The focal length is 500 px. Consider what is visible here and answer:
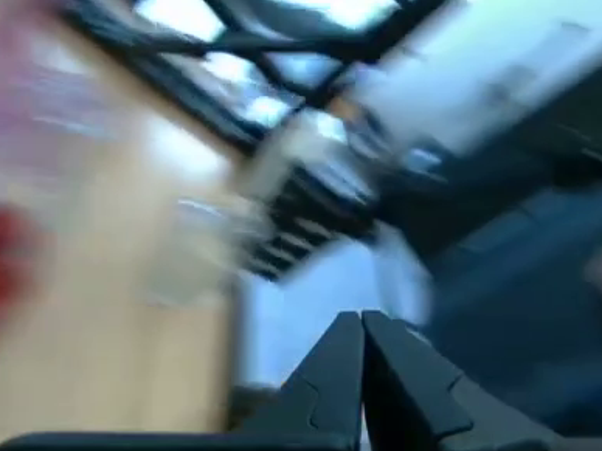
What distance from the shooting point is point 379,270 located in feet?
9.117

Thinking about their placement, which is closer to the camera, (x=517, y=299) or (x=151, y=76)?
(x=151, y=76)

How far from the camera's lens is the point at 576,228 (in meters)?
2.447

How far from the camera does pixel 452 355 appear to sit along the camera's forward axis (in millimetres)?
2530

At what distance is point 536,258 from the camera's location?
252.9cm

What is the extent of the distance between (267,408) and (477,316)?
8.870ft

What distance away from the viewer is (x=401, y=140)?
11.697 ft

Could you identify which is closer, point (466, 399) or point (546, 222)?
point (466, 399)

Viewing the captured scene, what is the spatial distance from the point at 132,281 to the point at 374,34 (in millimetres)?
424

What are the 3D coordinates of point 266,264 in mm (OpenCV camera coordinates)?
(-63, 72, 923)

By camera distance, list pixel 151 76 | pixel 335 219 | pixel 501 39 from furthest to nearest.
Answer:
pixel 501 39
pixel 335 219
pixel 151 76

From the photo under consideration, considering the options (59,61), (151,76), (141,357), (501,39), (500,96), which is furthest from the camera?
(500,96)

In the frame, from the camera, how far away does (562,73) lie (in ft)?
9.810

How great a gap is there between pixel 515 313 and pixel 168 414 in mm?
2301

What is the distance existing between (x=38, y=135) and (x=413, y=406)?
1.605 feet

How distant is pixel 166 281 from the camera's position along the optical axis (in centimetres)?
49.8

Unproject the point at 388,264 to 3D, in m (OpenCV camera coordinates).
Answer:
(0.513, 0.229, 2.920)

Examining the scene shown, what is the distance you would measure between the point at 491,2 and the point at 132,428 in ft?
10.224

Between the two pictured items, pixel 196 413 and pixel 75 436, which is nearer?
pixel 75 436

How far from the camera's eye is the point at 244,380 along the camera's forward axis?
51.3 cm

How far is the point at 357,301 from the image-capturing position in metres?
2.411

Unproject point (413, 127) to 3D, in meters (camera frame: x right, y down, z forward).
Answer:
(0.785, -0.677, 3.504)
